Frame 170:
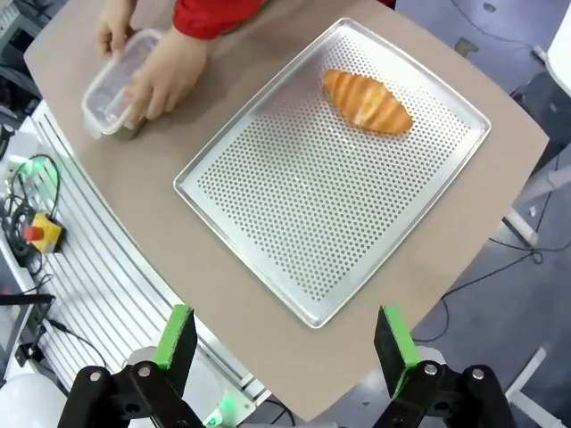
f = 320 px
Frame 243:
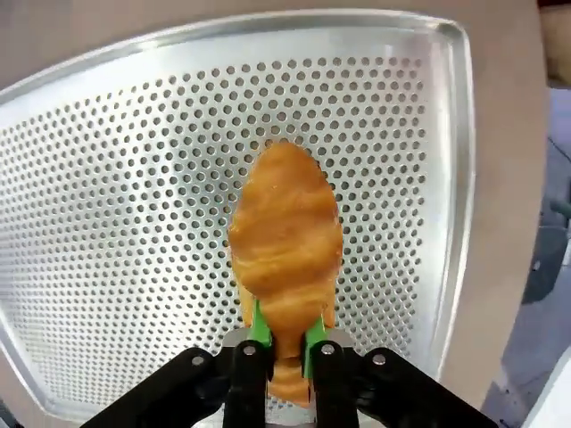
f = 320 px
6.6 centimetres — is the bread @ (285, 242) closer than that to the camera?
no
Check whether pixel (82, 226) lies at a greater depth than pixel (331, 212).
yes
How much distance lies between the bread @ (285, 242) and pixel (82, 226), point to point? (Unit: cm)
14.9 centimetres
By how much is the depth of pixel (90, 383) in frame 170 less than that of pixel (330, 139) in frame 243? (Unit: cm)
9.7 centimetres
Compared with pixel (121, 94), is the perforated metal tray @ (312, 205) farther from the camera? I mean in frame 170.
no
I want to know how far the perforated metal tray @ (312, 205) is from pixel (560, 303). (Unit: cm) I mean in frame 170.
150.0 centimetres
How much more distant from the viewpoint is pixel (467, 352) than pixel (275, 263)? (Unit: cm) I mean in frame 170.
73.5 centimetres
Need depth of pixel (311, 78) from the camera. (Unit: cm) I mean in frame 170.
47.8 centimetres
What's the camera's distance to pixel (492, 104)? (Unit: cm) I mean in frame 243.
17.1 centimetres
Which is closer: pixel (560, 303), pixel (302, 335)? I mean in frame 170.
pixel (302, 335)
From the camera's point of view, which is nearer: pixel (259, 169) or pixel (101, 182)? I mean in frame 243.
pixel (259, 169)
